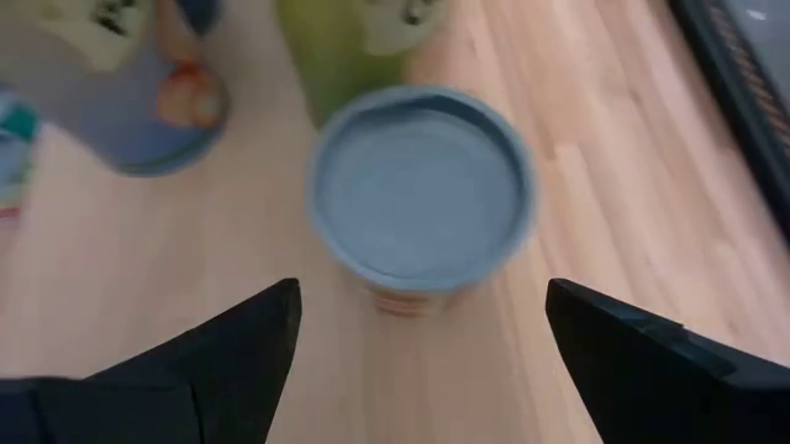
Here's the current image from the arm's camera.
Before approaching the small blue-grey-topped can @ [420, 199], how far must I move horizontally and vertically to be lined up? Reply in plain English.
In the wrist camera view, aligning the jaws with the small blue-grey-topped can @ [420, 199] takes a move of 0.2 centimeters left and 2.2 centimeters up.

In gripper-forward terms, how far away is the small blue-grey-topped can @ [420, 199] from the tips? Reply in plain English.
The remaining forward travel before the fingers are even with the small blue-grey-topped can @ [420, 199] is 1.6 centimeters.

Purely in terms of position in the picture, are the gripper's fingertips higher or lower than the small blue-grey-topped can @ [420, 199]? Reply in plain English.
In the picture, the gripper's fingertips appear lower than the small blue-grey-topped can @ [420, 199].

